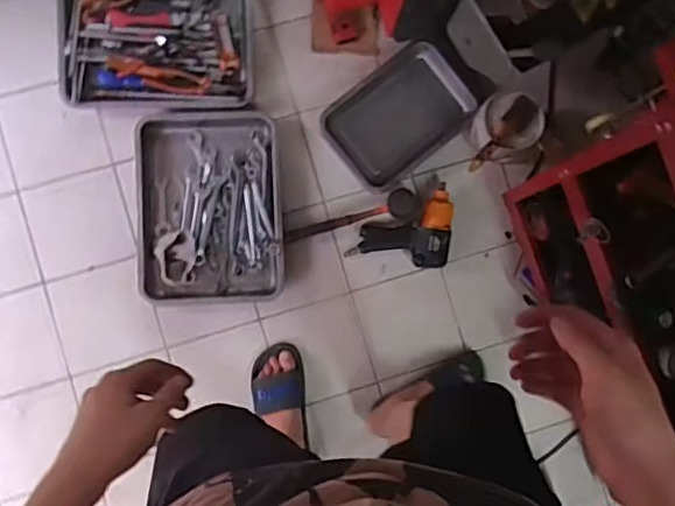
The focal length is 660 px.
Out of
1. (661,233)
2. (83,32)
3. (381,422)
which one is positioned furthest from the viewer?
(83,32)

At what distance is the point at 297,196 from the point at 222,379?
0.418 m

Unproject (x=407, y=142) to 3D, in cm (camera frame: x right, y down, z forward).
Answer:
(14.9, -23.4, 139.9)

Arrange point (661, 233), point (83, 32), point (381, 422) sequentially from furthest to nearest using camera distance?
point (83, 32) → point (381, 422) → point (661, 233)

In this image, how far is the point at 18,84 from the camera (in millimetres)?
1422

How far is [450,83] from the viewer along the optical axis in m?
1.413

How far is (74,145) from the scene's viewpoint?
4.610 feet

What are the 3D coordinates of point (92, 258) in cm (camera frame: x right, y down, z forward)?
(-51.2, 1.1, 139.4)

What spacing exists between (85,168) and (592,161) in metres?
1.009

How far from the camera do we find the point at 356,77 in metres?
1.444

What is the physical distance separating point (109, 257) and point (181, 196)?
0.650 ft

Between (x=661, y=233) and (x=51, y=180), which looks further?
(x=51, y=180)

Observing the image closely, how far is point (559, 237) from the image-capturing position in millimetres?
1253

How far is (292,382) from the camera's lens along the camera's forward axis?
136.0 cm

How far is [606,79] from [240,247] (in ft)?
2.784

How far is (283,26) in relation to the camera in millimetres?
1419

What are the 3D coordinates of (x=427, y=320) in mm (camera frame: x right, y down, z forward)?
(190, 142, 1391)

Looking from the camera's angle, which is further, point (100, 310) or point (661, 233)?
point (100, 310)

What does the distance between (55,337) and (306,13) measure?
2.824ft

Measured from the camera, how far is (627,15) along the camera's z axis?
125.9cm

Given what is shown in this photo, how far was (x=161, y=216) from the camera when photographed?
1382 mm

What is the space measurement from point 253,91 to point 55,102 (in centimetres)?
41.6

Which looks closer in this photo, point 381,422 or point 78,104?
point 381,422
